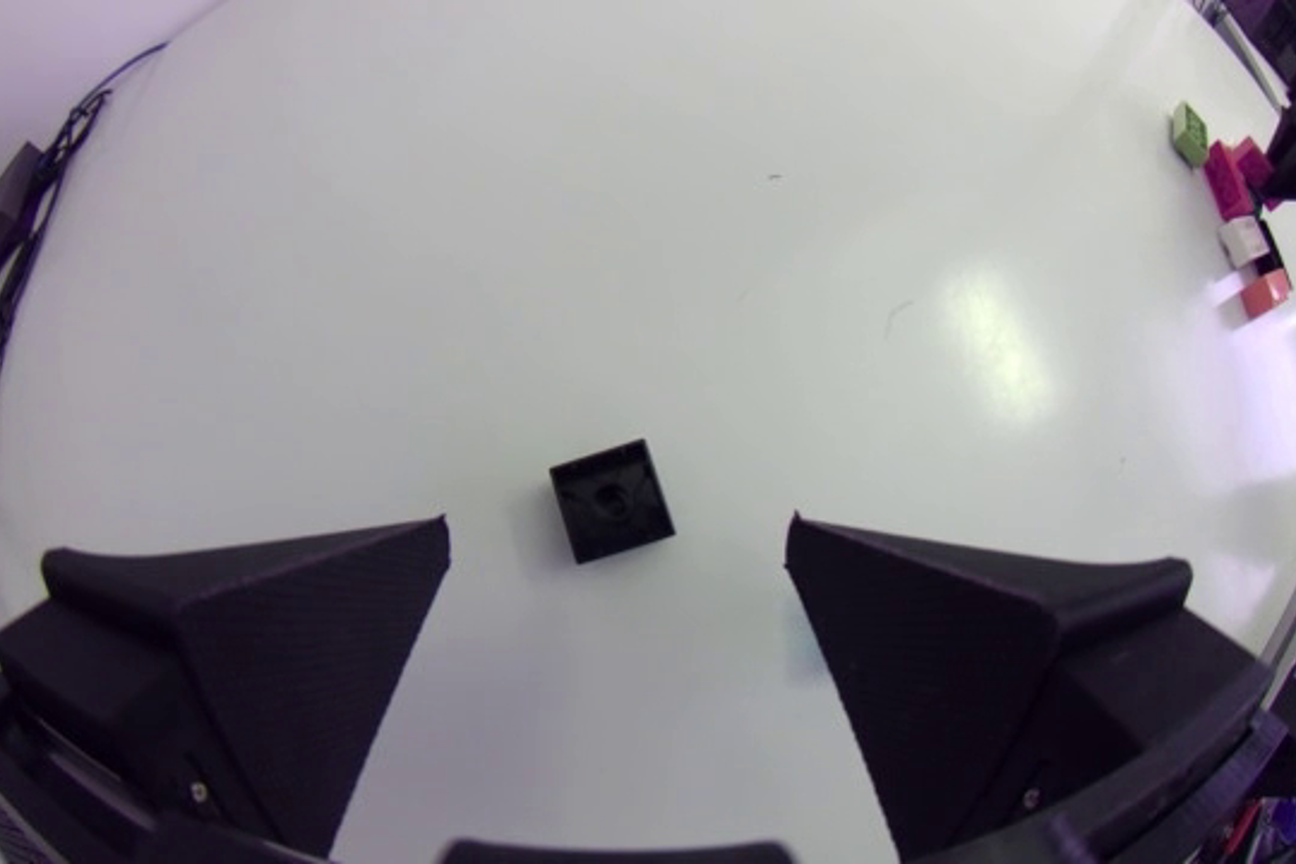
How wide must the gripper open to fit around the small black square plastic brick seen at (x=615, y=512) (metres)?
0.031
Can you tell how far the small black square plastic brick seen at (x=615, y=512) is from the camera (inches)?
6.5
